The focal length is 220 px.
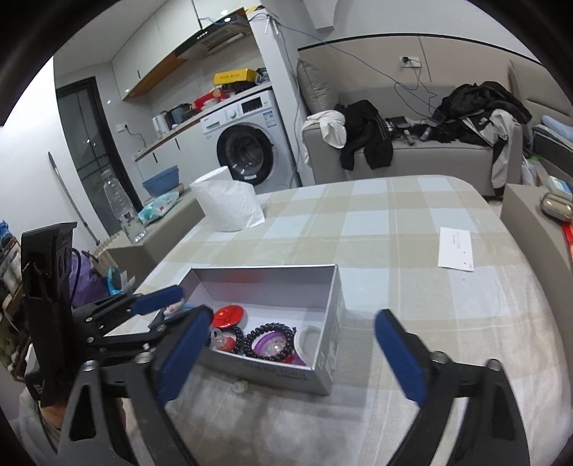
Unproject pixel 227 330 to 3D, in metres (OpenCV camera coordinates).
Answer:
(-0.073, 0.090, 0.226)

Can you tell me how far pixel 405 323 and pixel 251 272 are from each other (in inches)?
6.36

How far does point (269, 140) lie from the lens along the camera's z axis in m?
1.26

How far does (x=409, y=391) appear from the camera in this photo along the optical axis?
61 millimetres

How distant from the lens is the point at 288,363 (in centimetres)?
17.0

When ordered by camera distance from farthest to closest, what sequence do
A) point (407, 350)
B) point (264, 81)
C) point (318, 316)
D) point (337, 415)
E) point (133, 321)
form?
point (264, 81), point (133, 321), point (318, 316), point (337, 415), point (407, 350)

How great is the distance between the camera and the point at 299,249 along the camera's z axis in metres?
0.33

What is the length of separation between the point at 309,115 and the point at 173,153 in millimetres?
1228

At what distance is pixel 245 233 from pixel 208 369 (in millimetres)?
276

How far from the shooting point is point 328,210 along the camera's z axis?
0.40 meters

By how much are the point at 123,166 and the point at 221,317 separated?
2391 millimetres

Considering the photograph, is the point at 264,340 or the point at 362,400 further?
the point at 264,340

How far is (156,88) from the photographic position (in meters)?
1.66

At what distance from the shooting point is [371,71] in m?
1.18

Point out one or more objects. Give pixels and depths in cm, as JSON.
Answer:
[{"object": "red China badge", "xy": [228, 315], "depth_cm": 23.9}, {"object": "white paper slip", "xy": [455, 253], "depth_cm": 22.6}, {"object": "white paper bag", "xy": [229, 206], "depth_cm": 43.5}, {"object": "grey open box", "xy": [333, 298], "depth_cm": 16.3}]

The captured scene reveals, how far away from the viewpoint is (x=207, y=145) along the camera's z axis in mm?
1490

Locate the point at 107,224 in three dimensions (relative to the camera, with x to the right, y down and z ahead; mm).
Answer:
(-1846, -240, 1607)

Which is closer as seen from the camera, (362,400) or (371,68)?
(362,400)
